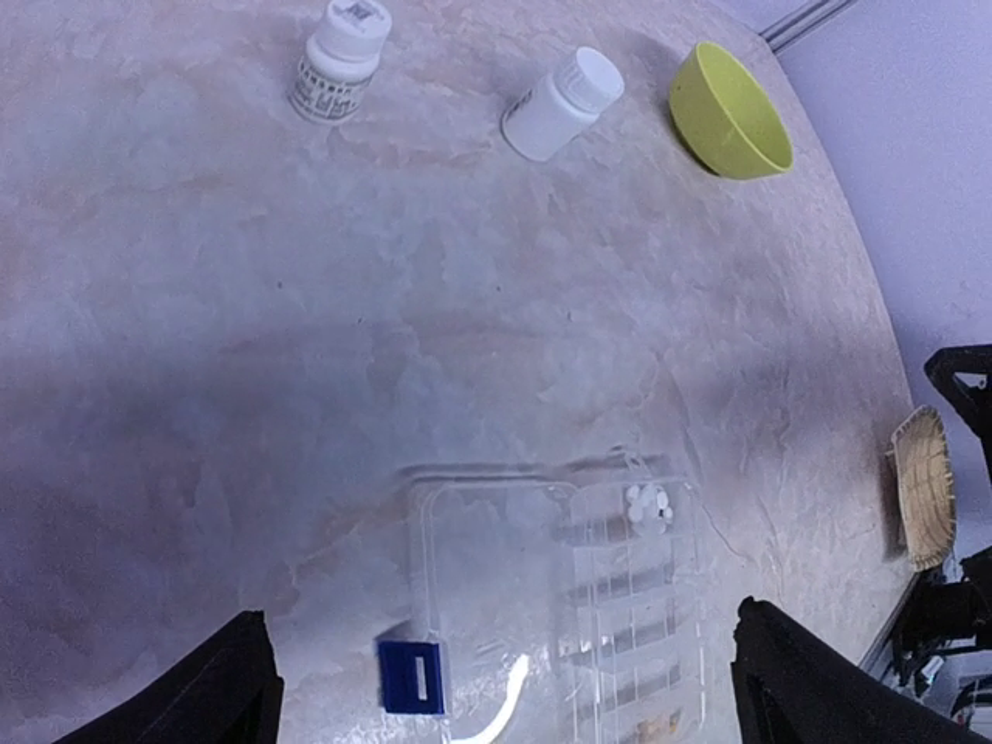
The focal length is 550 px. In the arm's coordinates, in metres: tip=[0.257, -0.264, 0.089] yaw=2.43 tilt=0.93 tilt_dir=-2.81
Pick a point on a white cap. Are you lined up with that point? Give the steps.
White cap: pixel (352, 30)
Going straight down, the gripper lands at: (354, 602)
Offset right in the picture ≈ -0.035 m
Offset up in the picture ≈ 0.182 m
Picture right, in the arm's axes = (cos(yaw), sin(yaw)) = (cos(2.43), sin(2.43)) = (-0.757, 0.653)
Picture up, in the arm's axes = (-sin(yaw), cos(yaw)) = (-0.653, -0.757)
Move = offset right · picture right + offset up · picture up = -0.035 · (-0.757, 0.653) + 0.182 · (-0.653, -0.757) = (-0.092, -0.161) m
Goal = tip + move = (0.257, -0.264) + (-0.092, -0.161) = (0.165, -0.425) m
Length of the move = √((-0.092)² + (-0.161)²) = 0.185 m
Lined up (within 0.02 m)? 0.185 ≥ 0.02, so no
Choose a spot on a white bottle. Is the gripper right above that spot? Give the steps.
White bottle: pixel (580, 89)
Going straight down, the gripper lands at: (354, 602)
Offset right in the picture ≈ 0.066 m
Offset up in the picture ≈ 0.202 m
Picture right, in the arm's axes = (cos(yaw), sin(yaw)) = (cos(2.43), sin(2.43)) = (-0.757, 0.653)
Picture up, in the arm's axes = (-sin(yaw), cos(yaw)) = (-0.653, -0.757)
Move = offset right · picture right + offset up · picture up = 0.066 · (-0.757, 0.653) + 0.202 · (-0.653, -0.757) = (-0.182, -0.110) m
Goal = tip + move = (0.257, -0.264) + (-0.182, -0.110) = (0.075, -0.374) m
Length of the move = √((-0.182)² + (-0.110)²) = 0.213 m
Lined up (within 0.02 m)? 0.213 ≥ 0.02, so no
